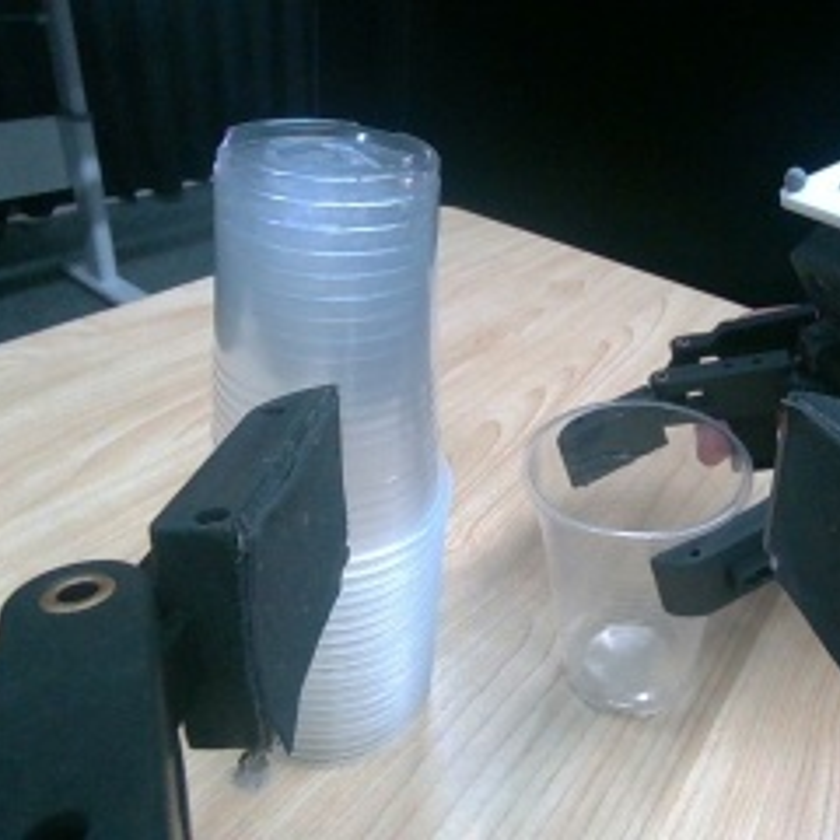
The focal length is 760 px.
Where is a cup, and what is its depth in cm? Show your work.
Position in the image: (635, 463)
Endpoints: (624, 399), (682, 698)
Size in the image = √((682 - 624)² + (698 - 399)²) = 305 px
Actual size ≈ 10.7 cm
Depth = focal length × actual size / size in the image = 760 × 10.7 / 305 = 26.7 cm
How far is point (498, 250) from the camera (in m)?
0.64
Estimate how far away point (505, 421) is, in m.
0.42
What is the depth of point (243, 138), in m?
0.17
